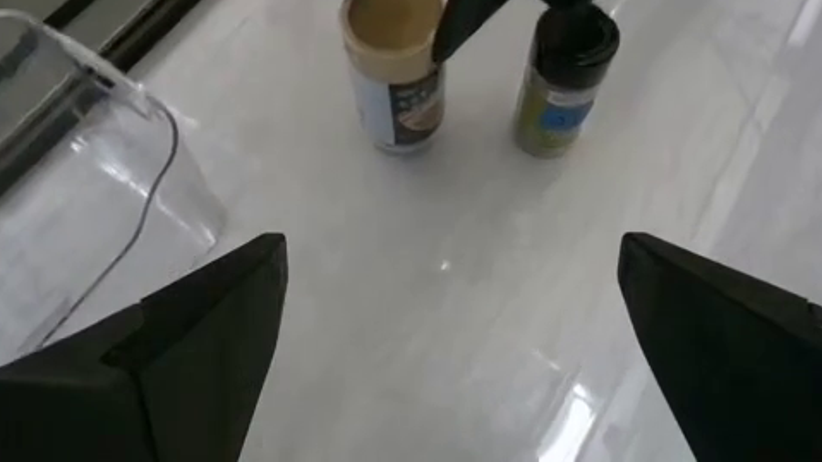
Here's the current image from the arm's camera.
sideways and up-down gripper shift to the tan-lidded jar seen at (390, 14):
Left: 1.9 centimeters; up: 2.5 centimeters.
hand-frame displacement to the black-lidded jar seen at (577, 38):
Right: 8.0 centimeters; up: 1.5 centimeters; forward: 20.0 centimeters.
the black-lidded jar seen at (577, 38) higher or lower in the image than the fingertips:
Higher.
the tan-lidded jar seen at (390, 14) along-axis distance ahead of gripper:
21.7 centimeters.
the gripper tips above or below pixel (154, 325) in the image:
Above.
